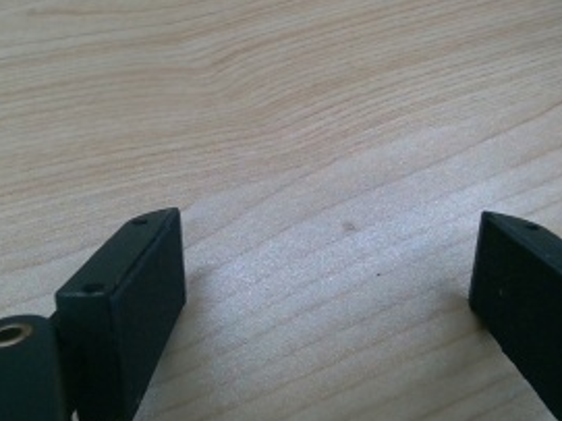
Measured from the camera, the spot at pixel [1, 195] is 12 cm away.
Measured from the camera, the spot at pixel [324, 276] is 11 cm away.
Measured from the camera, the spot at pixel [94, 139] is 13 cm away.
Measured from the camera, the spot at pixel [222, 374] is 10 cm away.
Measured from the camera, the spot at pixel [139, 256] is 7 cm away.
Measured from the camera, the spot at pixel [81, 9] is 16 cm away.
